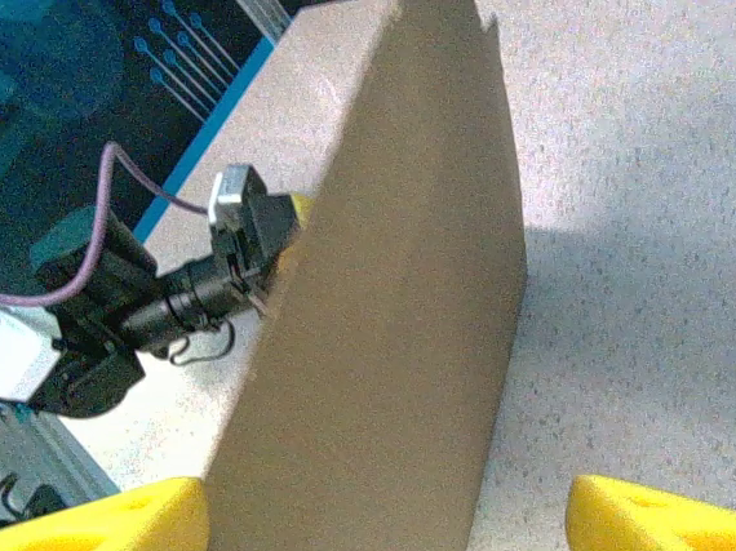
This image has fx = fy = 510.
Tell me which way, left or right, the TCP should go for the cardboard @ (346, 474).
left
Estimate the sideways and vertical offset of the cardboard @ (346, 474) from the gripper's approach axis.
1.1 cm left; 3.4 cm down
